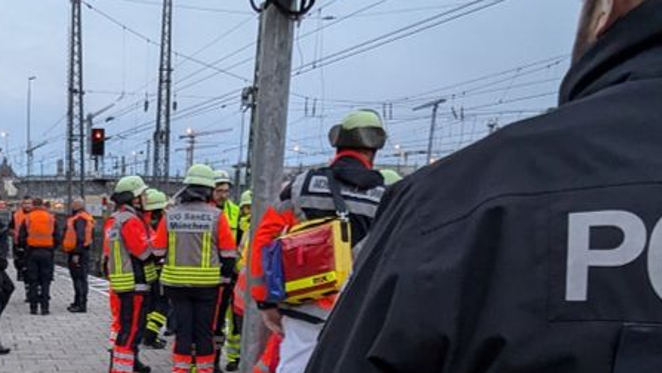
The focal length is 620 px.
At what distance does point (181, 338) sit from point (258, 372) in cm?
205

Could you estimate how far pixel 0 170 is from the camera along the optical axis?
1225 inches

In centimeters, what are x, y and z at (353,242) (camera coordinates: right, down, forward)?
(9, 30, 341)

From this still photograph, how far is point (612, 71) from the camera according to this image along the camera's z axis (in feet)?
3.86

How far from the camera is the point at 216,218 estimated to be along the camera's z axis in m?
5.96

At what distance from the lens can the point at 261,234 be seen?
12.9ft

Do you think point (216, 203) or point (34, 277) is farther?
point (34, 277)

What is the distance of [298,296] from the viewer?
11.2ft

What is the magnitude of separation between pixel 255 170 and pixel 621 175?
3385 mm

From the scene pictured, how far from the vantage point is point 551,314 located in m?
1.00

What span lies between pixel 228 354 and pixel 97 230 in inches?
518

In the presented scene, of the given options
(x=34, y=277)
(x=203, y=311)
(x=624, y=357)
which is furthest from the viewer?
(x=34, y=277)

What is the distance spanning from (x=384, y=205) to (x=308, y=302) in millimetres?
2246

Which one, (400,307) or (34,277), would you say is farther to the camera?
(34,277)

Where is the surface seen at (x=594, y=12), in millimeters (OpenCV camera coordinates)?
(453, -309, 1267)

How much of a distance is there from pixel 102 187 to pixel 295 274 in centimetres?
4504

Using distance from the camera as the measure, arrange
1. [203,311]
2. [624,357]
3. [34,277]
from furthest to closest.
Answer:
[34,277], [203,311], [624,357]

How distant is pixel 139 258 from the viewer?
20.5 ft

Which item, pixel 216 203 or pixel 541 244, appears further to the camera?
pixel 216 203

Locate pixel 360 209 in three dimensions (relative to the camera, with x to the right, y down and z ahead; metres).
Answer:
(0.13, 0.13, 3.45)

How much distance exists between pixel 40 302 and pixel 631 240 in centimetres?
1071

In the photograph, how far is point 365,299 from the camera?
112 centimetres

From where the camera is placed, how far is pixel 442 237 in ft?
3.43
